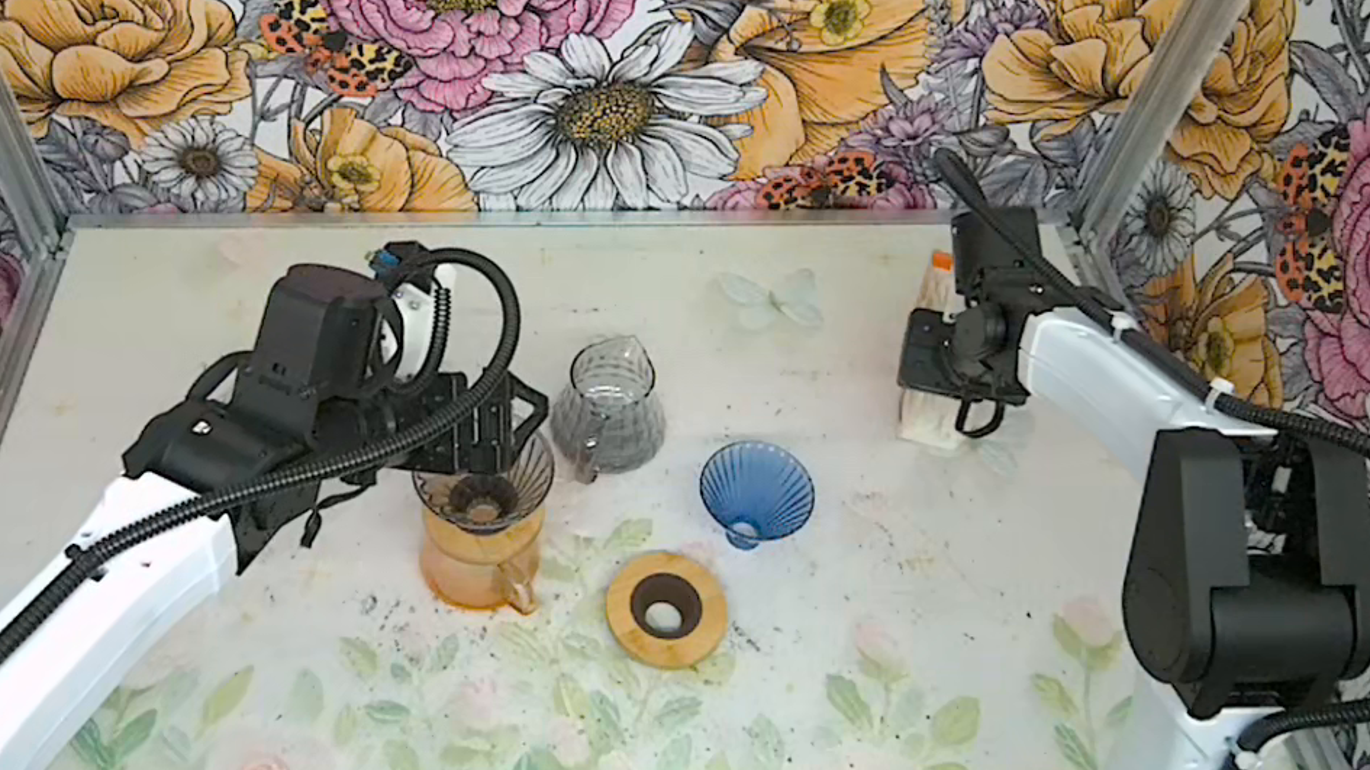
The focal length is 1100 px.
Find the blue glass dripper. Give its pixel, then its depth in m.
(754, 492), 0.975 m
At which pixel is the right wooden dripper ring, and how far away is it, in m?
(667, 654), 0.892 m
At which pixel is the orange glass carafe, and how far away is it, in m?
(463, 569), 0.894 m
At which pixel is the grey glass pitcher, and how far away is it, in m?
(622, 425), 0.989 m
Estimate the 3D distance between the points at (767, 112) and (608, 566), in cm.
52.0
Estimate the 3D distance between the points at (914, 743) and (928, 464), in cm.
26.9
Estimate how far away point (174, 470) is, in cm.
54.6
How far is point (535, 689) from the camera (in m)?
0.90
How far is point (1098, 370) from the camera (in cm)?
65.0
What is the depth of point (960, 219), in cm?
84.4
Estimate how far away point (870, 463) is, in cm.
104.3
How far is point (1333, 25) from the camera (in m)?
0.92
